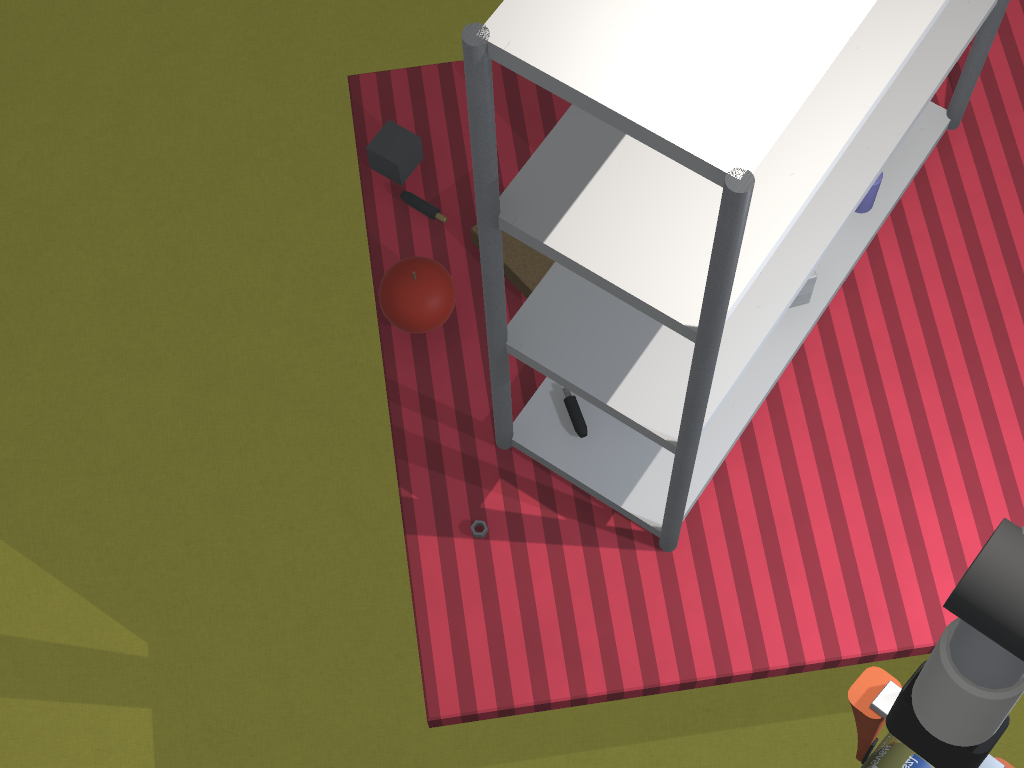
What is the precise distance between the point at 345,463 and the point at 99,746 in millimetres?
484

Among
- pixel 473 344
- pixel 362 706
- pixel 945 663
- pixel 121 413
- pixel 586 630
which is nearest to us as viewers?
pixel 945 663

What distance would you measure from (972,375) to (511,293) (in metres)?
0.412

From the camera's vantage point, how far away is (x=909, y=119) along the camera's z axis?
4.292 feet

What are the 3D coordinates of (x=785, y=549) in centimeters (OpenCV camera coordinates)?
(22.9, 13.9, 137.8)

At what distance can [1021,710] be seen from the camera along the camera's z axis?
2.078 m

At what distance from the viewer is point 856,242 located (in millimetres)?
1479

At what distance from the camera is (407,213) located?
1519mm

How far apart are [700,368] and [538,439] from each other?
378mm

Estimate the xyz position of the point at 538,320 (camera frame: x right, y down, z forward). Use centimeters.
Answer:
(2.0, -4.8, 124.3)

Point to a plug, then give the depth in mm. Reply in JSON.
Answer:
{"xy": [575, 413], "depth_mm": 1404}

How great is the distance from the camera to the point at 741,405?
1416mm

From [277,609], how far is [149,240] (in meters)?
0.596

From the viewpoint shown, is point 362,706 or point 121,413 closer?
point 362,706

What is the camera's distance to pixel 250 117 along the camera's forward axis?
2.469 metres

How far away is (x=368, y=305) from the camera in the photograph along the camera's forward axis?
2335 mm

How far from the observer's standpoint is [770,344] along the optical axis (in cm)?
143.9

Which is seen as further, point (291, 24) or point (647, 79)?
point (291, 24)
